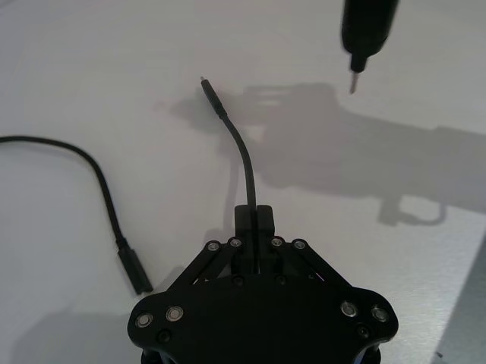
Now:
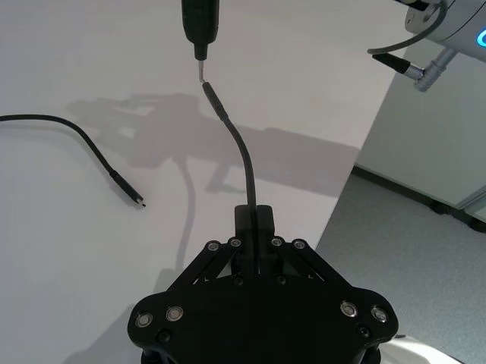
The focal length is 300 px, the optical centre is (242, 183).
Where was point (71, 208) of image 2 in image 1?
[80, 250]
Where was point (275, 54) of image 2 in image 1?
hidden
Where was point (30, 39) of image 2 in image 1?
[61, 27]
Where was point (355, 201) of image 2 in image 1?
hidden
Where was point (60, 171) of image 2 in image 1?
[73, 194]
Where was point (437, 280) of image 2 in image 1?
out of view
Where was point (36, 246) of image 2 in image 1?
[32, 302]
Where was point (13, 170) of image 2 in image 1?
[20, 191]
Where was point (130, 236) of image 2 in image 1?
hidden
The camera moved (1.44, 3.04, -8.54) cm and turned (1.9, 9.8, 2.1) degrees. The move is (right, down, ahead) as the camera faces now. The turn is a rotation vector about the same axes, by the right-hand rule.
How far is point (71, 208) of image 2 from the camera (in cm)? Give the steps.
Same point in image 1: (80, 250)
Lens distortion: small
Without the rotation = (80, 250) rotated by (-1.9, -9.8, -2.1) degrees = (8, 277)
Shift in y = 277 − 208 = 69 px
Pixels from centre = 277 − 183 = 94 px
Depth = (focal length × move down − pixels from centre × move ahead) / shift = (300 × 3.04 − 94 × (-8.54)) / 69 = (912 − (-802.76)) / 69 = 1714.76 / 69 = 24.9 cm
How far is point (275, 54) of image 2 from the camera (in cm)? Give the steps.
Same point in image 1: hidden, so can't triangulate
Estimated depth ≈ 36.8 cm
